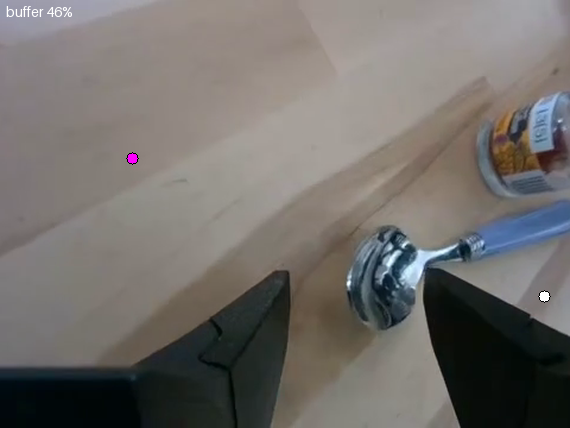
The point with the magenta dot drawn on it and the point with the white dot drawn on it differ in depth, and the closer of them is the point with the magenta dot drawn on it.
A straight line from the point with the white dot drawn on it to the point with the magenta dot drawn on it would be 7.8 inches long.
